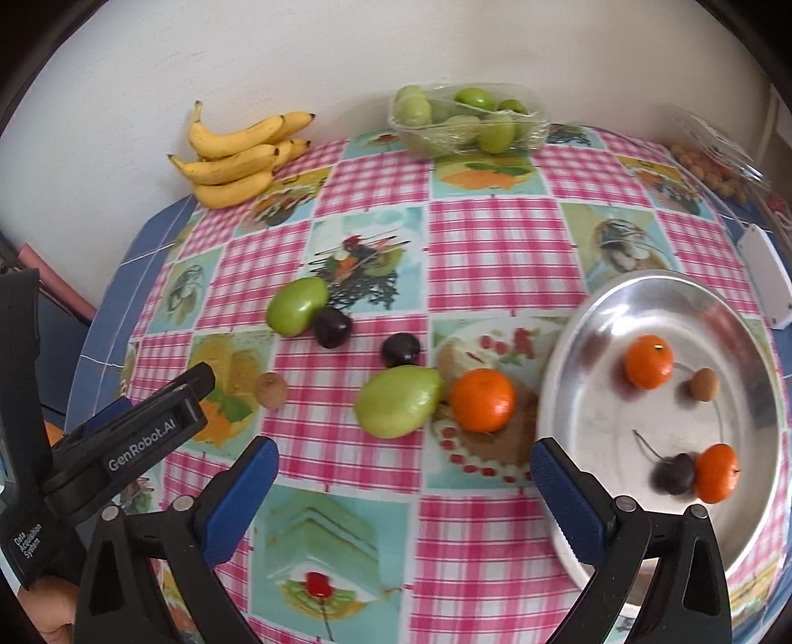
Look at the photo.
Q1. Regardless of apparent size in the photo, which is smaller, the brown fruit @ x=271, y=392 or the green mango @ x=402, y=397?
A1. the brown fruit

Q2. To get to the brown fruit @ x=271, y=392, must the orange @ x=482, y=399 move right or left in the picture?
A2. left

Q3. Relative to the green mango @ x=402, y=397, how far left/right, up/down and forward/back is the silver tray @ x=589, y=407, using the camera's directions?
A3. right: 12.0 centimeters, down: 1.1 centimeters and forward: 0.0 centimeters

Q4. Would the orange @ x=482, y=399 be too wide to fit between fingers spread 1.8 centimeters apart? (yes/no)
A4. yes

